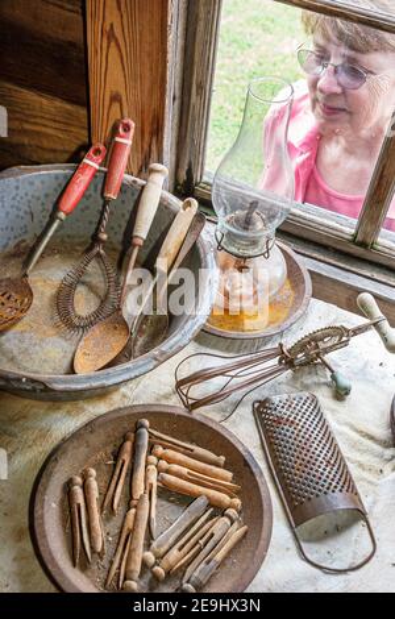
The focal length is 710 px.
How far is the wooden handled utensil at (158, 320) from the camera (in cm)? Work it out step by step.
Edges: (195, 199), (127, 361)
Physical size ≈ 27.8 cm
Size in pixels = √((195 - 127)² + (361 - 199)²) = 176 px
Distance from the camera = focal length × physical size / size in pixels = 710 × 27.8 / 176 = 112.1 cm
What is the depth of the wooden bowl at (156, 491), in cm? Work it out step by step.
Edges: (30, 498), (270, 497)
Physical size ≈ 34.9 cm
Size in pixels = √((270 - 30)² + (498 - 497)²) = 240 px
Distance from the camera = focal length × physical size / size in pixels = 710 × 34.9 / 240 = 103.2 cm
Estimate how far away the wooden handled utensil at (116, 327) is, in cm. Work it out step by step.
Edges: (165, 166), (81, 375)
Physical size ≈ 35.2 cm
Size in pixels = √((165 - 81)² + (375 - 166)²) = 225 px
Distance from the camera = focal length × physical size / size in pixels = 710 × 35.2 / 225 = 111.1 cm
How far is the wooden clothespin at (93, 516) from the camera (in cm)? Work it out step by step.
Edges: (88, 467), (98, 554)
Physical size ≈ 12.4 cm
Size in pixels = √((98 - 88)² + (554 - 467)²) = 88 px
Distance from the camera = focal length × physical size / size in pixels = 710 × 12.4 / 88 = 100.0 cm
